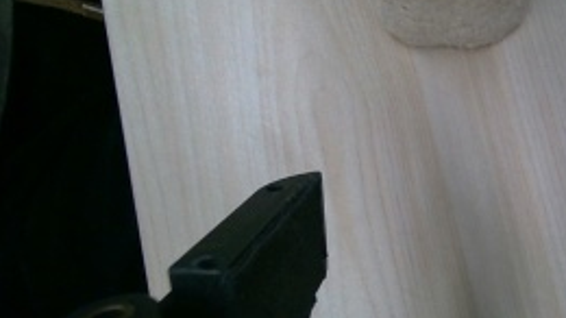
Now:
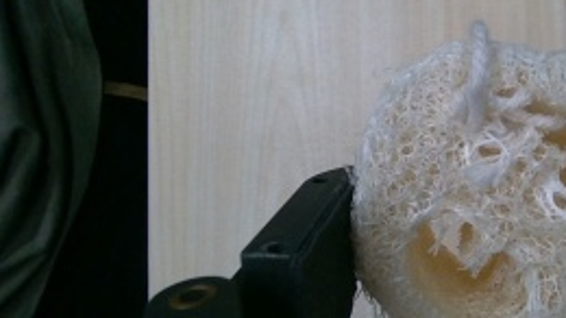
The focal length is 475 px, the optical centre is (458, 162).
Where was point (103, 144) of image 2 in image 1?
[28, 58]
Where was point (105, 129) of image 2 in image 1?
[29, 41]
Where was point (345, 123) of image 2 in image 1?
out of view
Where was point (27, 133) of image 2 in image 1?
out of view
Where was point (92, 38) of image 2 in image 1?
out of view
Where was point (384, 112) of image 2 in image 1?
moved
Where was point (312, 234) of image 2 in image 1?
on the gripper
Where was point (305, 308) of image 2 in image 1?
on the gripper
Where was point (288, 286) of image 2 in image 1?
on the gripper
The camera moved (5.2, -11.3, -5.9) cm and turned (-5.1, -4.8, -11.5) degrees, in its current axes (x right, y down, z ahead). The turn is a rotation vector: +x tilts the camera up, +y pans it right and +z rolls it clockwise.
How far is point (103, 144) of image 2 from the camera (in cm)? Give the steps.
Match in image 1: (28, 58)
Lens distortion: small
Corrected for the turn = (28, 58) rotated by (5.1, 4.8, 11.5) degrees = (115, -56)
Disparity in y = -56 − 144 = -200 px
Pixels from centre = -56 − 162 = -218 px
Depth = (focal length × move down − pixels from centre × move ahead) ÷ disparity = (475 × (-11.3) − (-218) × (-5.9)) ÷ (-200) = (-5367.5 − 1286.2) ÷ (-200) = -6653.7 ÷ (-200) = 33.3 cm
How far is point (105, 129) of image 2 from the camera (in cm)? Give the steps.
Match in image 1: (29, 41)
Lens distortion: small
Corrected for the turn = (29, 41) rotated by (5.1, 4.8, 11.5) degrees = (118, -73)
Disparity in y = -73 − 129 = -202 px
Pixels from centre = -73 − 162 = -235 px
Depth = (focal length × move down − pixels from centre × move ahead) ÷ disparity = (475 × (-11.3) − (-235) × (-5.9)) ÷ (-202) = (-5367.5 − 1386.5) ÷ (-202) = -6754 ÷ (-202) = 33.4 cm
